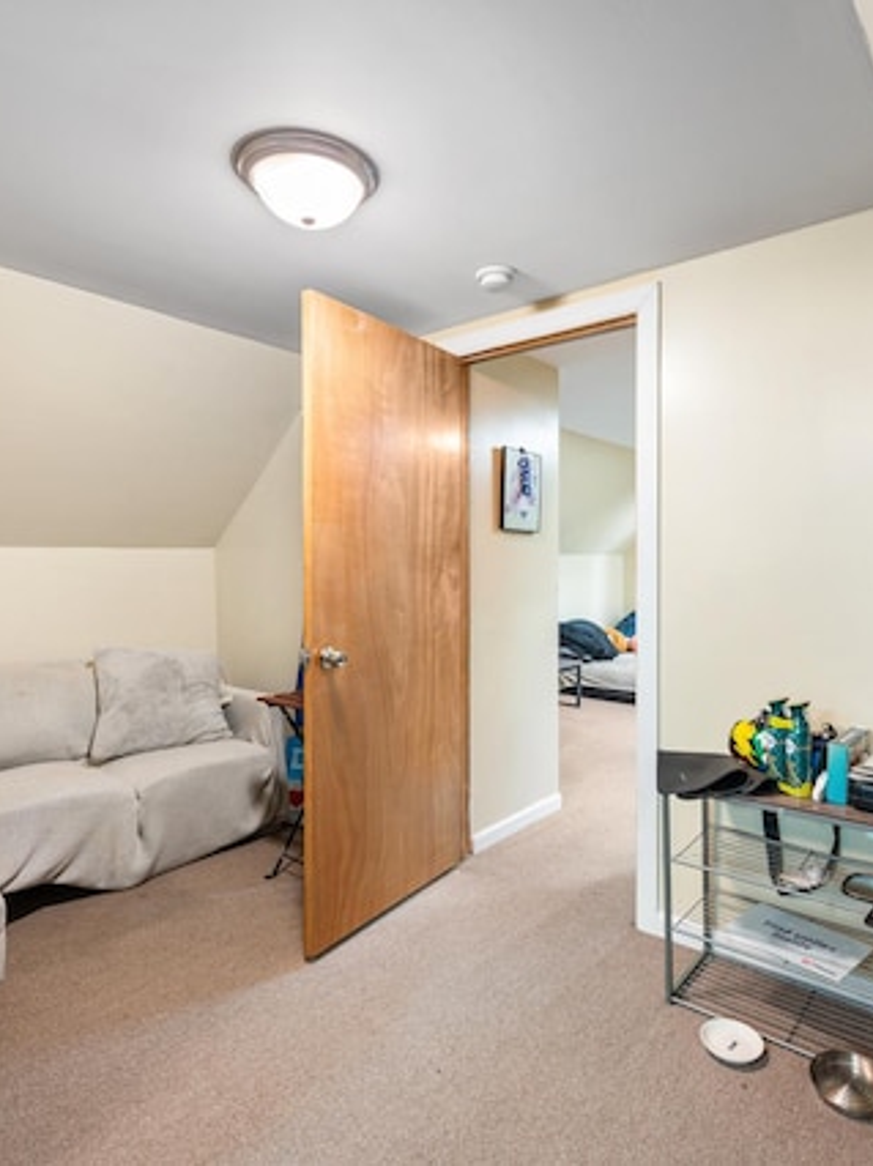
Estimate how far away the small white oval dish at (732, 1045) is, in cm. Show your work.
Edges: (698, 1031), (766, 1054)
Physical span ≈ 18.0 cm
Span in pixels = √((766 - 698)² + (1054 - 1031)²) = 72 px
Focal length ≈ 690 px
Depth = focal length × physical span / span in pixels = 690 × 18.0 / 72 = 172.5 cm
